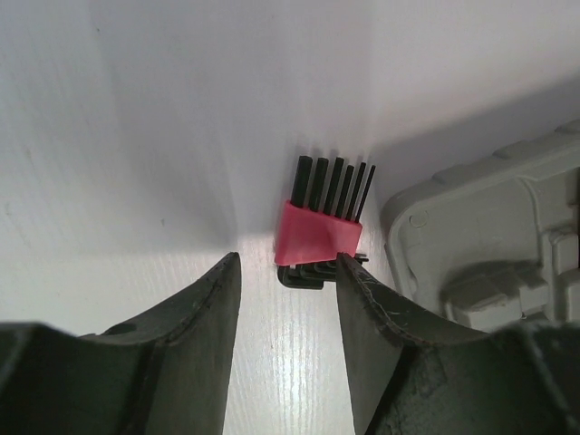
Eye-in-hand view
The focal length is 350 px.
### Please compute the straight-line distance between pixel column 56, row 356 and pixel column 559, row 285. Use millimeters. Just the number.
202

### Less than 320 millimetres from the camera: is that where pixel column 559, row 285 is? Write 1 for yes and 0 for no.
1

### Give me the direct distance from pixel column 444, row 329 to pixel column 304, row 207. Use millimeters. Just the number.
83

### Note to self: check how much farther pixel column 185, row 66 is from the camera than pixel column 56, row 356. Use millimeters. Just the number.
85

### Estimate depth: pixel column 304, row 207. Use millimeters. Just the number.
146

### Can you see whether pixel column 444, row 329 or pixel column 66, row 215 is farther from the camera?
pixel column 66, row 215

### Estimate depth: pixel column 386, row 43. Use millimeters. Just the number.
126

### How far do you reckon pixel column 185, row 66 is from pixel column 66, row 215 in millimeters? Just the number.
77

